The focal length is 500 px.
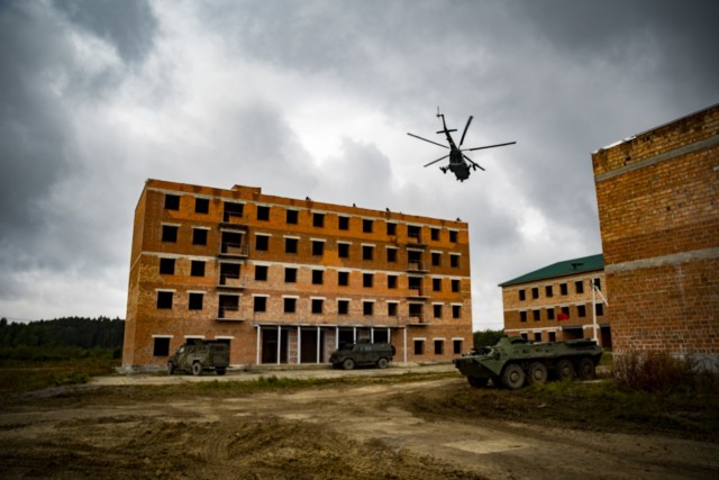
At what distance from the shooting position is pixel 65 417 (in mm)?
11359

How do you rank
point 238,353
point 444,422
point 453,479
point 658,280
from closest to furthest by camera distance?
point 453,479
point 444,422
point 658,280
point 238,353

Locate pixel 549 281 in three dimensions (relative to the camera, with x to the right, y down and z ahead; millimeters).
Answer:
(18333, 4002, 48469)

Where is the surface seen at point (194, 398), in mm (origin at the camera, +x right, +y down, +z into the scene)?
(-5208, 5012, 15930)

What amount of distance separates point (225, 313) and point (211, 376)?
744 cm

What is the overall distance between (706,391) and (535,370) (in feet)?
18.3

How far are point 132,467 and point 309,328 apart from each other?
29.1 m

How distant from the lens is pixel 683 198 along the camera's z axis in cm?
1304

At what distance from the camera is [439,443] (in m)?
8.27

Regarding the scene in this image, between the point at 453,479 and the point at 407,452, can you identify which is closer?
the point at 453,479

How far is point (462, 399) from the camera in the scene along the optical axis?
13.9 m

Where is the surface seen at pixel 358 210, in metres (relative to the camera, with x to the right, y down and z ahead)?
(-0.04, -2.23, 38.50)

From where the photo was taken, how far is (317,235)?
120 feet

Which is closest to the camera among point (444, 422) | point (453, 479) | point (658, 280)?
point (453, 479)

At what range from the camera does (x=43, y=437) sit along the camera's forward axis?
880 cm

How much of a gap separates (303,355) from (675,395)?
2732 centimetres

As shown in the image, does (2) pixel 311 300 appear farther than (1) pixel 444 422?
Yes

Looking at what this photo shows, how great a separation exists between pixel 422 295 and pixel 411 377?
16338mm

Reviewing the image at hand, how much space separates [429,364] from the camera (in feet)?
117

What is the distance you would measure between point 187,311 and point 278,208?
30.7 feet

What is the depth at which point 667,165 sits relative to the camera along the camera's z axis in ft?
44.3

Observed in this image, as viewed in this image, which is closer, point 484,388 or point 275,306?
point 484,388

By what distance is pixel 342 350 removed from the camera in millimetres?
30828
